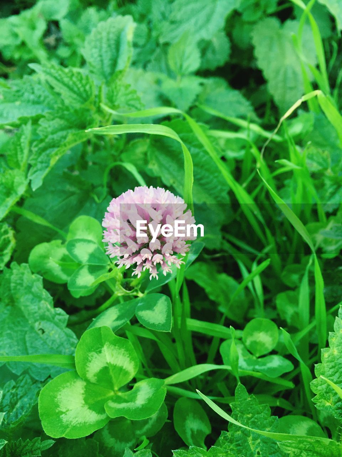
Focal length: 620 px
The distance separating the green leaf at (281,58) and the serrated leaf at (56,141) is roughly 0.137 meters.
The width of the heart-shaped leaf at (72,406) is 0.019 meters.
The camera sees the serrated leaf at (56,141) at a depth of 0.237 meters.
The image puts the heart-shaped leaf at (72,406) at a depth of 0.179 meters.
